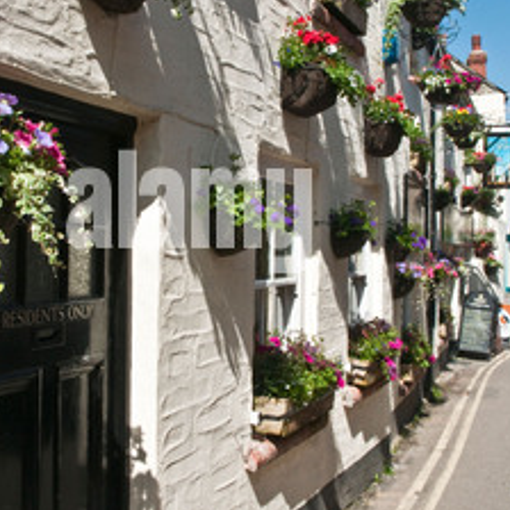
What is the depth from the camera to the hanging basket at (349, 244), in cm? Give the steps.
Edge pixels: (330, 245), (369, 238)
Actual size across the line of sight ≈ 35.1 cm
Size in pixels = √((369 - 330)² + (245 - 238)²) = 40 px
Focal length ≈ 780 px
Distance = focal length · actual size / size in pixels = 780 · 35.1 / 40 = 684.5 cm
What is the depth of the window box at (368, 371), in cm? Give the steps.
Edge pixels: (347, 374), (384, 374)
Actual size across the line of sight ≈ 35.5 cm
Size in pixels = 384 - 347 = 37 px
Distance = focal length · actual size / size in pixels = 780 · 35.5 / 37 = 748.4 cm
